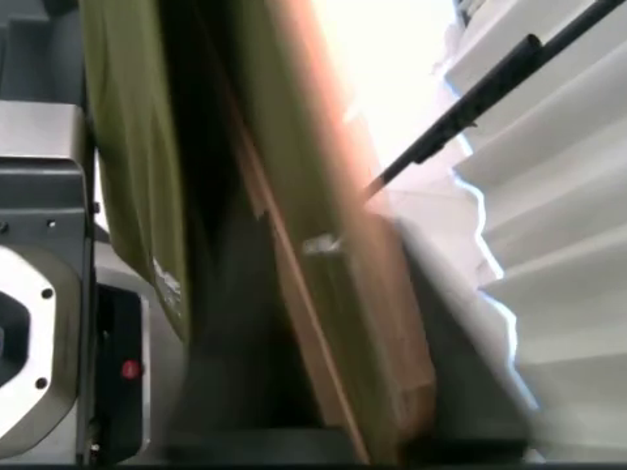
Query: Given the spot at pixel [583, 329] and the spot at pixel [537, 50], return the one closer to the camera. Tell me briefly.
Result: The nearer one is the spot at pixel [537, 50].
Query: Straight-line distance, the spot at pixel [109, 291] to the spot at pixel [406, 47]? Answer in m. Tell me briefly.
Result: ~1.393 m
Query: Give me the depth of the spot at pixel [534, 260]. Answer in m. Tell me briefly.
Result: About 1.250 m from the camera.
Query: What's the z-distance of the spot at pixel [499, 85] from the camera? Answer in m. Tell me briefly.
Result: Roughly 0.629 m.
Query: Depth estimate for the spot at pixel [536, 55], please. Answer in m. Tell me briefly.
Result: Around 0.576 m.
Query: For this image, is the spot at pixel [406, 47] less than 2 m away from the camera? Answer yes or no.
Result: yes
Query: From where this photo was taken, how far away is the spot at pixel [109, 291]? Answer in m. Tell me briefly.
Result: It's 0.719 m away.
